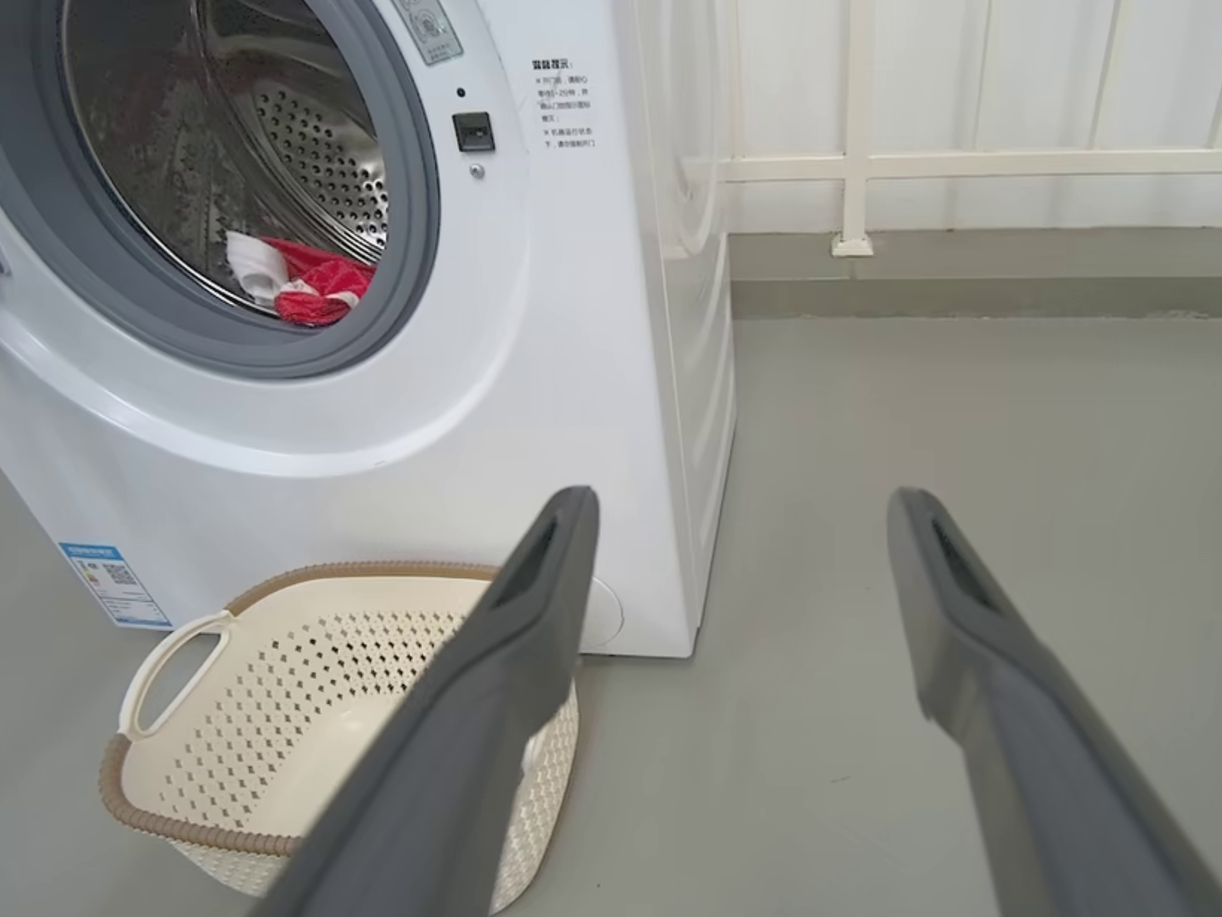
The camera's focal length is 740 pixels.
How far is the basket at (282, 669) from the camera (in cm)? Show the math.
Real size: about 22.0 cm
Endpoints: (160, 836), (360, 563)
Size in the image = sqrt((360 - 160)^2 + (836 - 563)^2) = 338 px
Depth = focal length * real size / size in the image = 740 * 22.0 / 338 = 48.2 cm
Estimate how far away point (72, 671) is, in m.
0.706
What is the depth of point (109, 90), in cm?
57.7
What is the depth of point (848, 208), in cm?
125.1
